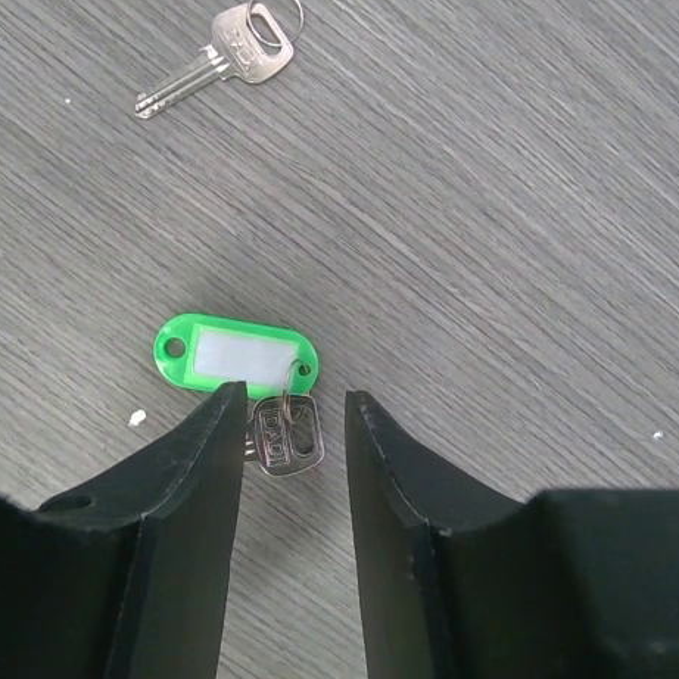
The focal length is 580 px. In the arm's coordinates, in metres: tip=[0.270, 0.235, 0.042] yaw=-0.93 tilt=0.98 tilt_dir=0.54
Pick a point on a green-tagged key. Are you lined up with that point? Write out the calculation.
Green-tagged key: at (203, 352)
Spot straight below the gripper: (281, 404)
Gap right in the picture ≈ -0.024 m
Gap up in the picture ≈ 0.015 m
Picture right, in the arm's axes = (cos(yaw), sin(yaw)) = (cos(-0.93), sin(-0.93)) = (0.598, -0.802)
Picture up, in the arm's axes = (-sin(yaw), cos(yaw)) = (0.802, 0.598)
Move = gap right × picture right + gap up × picture up = -0.024 × (0.598, -0.802) + 0.015 × (0.802, 0.598) = (-0.002, 0.028) m
Target = tip + move = (0.270, 0.235) + (-0.002, 0.028) = (0.268, 0.263) m
Distance to move = √((-0.002)² + 0.028²) = 0.028 m
Lined up (within 0.02 m)? 0.028 ≥ 0.02, so no
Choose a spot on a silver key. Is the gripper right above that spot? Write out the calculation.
Silver key: at (286, 447)
Spot straight below the gripper: (281, 404)
Gap right in the picture ≈ 0.002 m
Gap up in the picture ≈ -0.013 m
Picture right, in the arm's axes = (cos(yaw), sin(yaw)) = (cos(-0.93), sin(-0.93)) = (0.598, -0.802)
Picture up, in the arm's axes = (-sin(yaw), cos(yaw)) = (0.802, 0.598)
Move = gap right × picture right + gap up × picture up = 0.002 × (0.598, -0.802) + (-0.013) × (0.802, 0.598) = (-0.009, -0.009) m
Target = tip + move = (0.270, 0.235) + (-0.009, -0.009) = (0.261, 0.226) m
Distance to move = √((-0.009)² + (-0.009)²) = 0.013 m
Lined up (within 0.02 m)? 0.013 < 0.02, so yes
